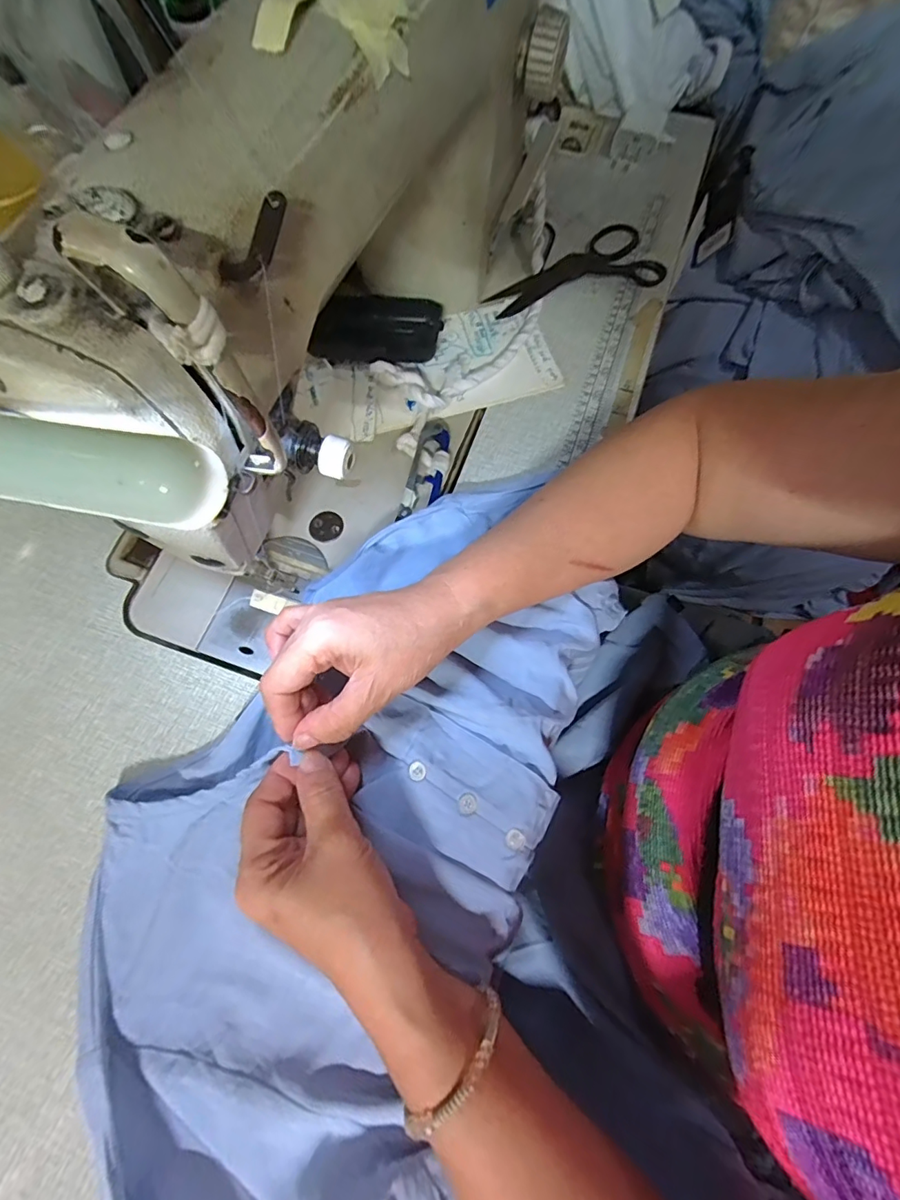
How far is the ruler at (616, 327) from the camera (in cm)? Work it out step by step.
Opposite edges: (618, 221), (588, 447)
Actual size parallel to the image plane ≈ 19.7 cm
Apparent size = √((618 − 588)² + (447 − 221)²) = 228 px
Focal length ≈ 510 px
Depth = focal length × actual size ÷ apparent size = 510 × 19.7 ÷ 228 = 44.1 cm
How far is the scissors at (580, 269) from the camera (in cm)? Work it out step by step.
Opposite edges: (481, 302), (663, 264)
Actual size parallel to the image plane ≈ 16.5 cm
Apparent size = √((663 − 481)² + (302 − 264)²) = 186 px
Depth = focal length × actual size ÷ apparent size = 510 × 16.5 ÷ 186 = 45.2 cm
